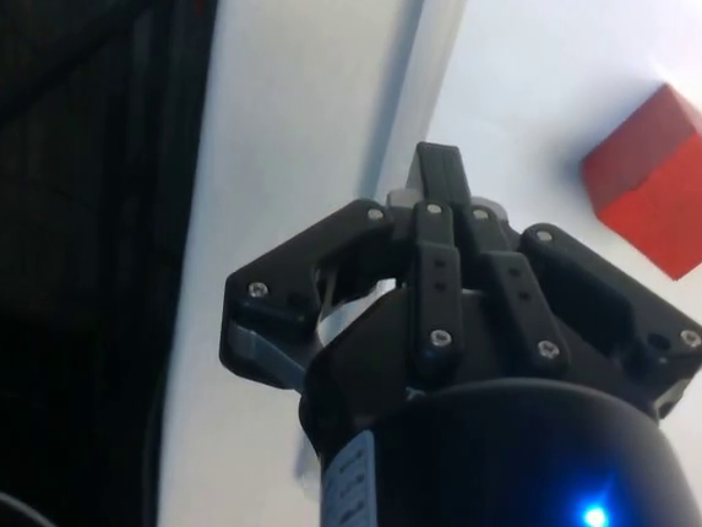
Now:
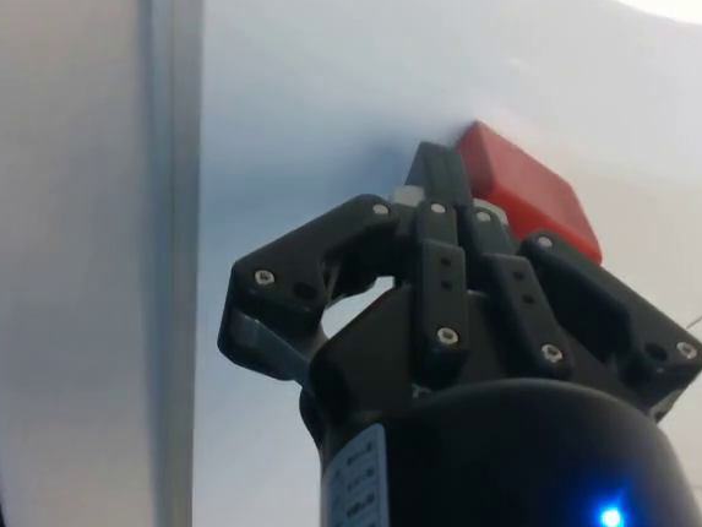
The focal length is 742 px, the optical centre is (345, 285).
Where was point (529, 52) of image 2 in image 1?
out of view
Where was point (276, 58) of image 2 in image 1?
[525, 8]
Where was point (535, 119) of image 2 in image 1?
out of view
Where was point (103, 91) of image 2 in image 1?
[369, 25]
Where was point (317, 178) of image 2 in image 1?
[533, 120]
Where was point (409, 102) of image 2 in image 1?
[633, 58]
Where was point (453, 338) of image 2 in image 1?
moved
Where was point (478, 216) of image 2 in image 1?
moved
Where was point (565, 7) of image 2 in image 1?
out of view
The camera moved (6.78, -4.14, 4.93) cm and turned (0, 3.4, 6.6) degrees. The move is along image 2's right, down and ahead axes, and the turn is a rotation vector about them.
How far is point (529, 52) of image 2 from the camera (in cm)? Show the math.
Same point in image 1: out of view, so can't triangulate
Depth: about 26.5 cm
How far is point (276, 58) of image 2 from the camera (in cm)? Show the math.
Same point in image 1: (525, 8)
Lens distortion: small
With the camera's turn undone = (525, 8) rotated by (0, -3.4, -6.6) degrees = (447, -5)
Disparity in x = 447 - 276 = 171 px
Pixels from centre = 447 - 345 = 102 px
Depth = (focal length * move right - pixels from centre * move ahead) / disparity = (742 * 6.78 - 102 * 4.93) / 171 = (5030.76 - 502.86) / 171 = 4527.9 / 171 = 26.5 cm
